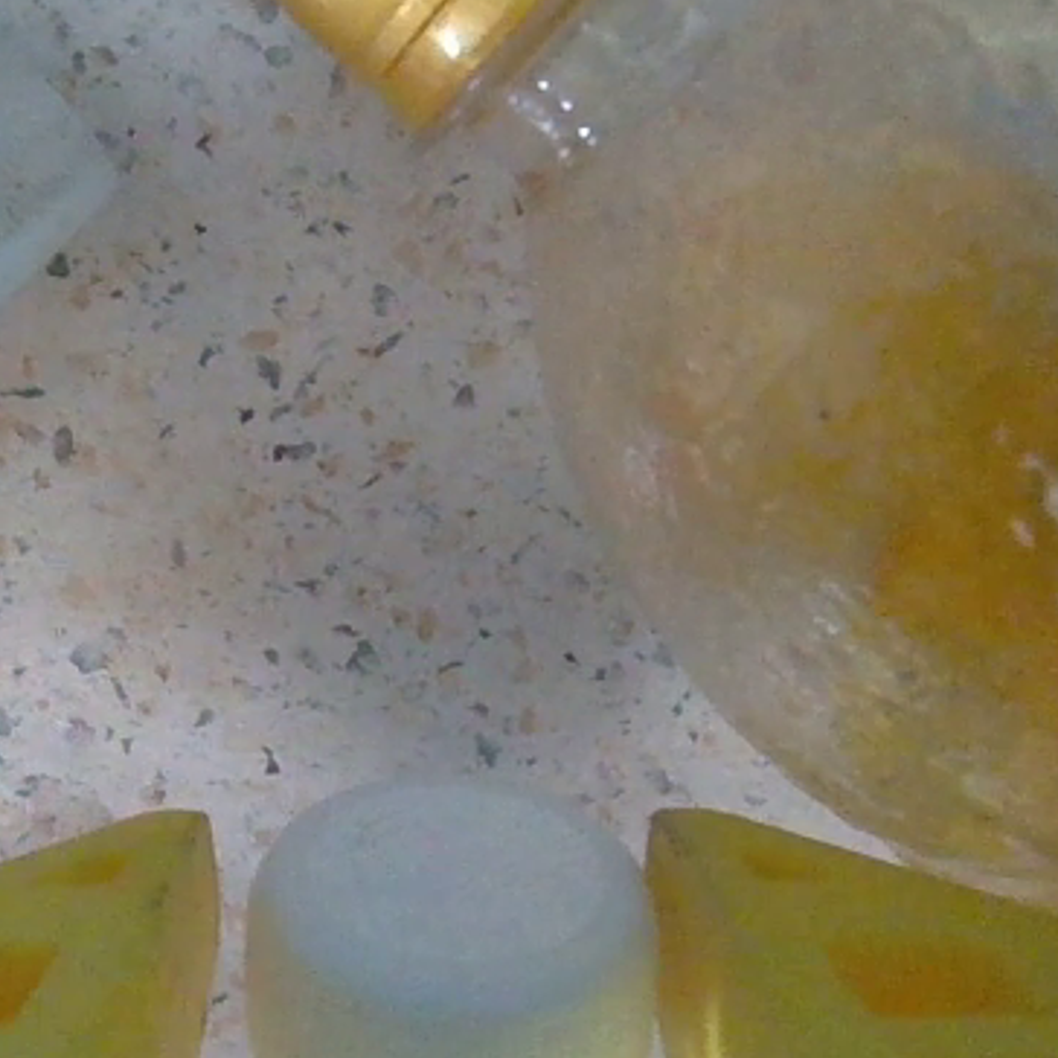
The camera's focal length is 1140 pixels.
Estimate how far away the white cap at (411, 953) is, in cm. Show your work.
True span ≈ 3.0 cm
Edges: (245, 953), (652, 953)
Span in pixels = 652 − 245 = 407 px
Depth = focal length × true span / span in pixels = 1140 × 3.0 / 407 = 8.4 cm
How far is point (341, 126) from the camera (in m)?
0.10
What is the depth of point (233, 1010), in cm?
12.6
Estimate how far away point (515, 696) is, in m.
0.12
